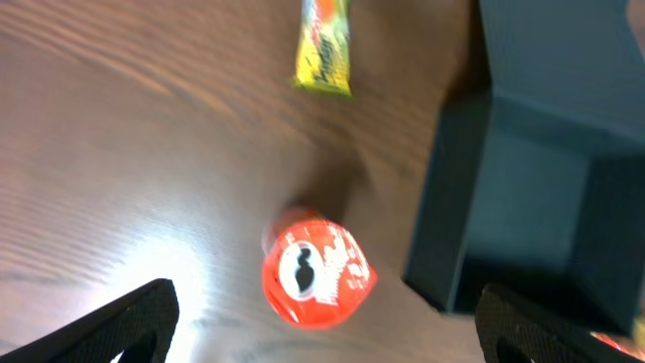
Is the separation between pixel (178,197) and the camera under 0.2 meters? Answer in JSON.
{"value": false}
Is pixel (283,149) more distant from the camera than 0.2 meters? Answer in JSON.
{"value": true}
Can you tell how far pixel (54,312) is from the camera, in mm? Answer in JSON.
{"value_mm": 278}
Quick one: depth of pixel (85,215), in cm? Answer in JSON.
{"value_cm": 27.8}
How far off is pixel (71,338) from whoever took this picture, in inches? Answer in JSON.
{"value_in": 2.4}
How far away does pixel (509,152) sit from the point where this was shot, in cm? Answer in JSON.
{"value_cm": 35.2}
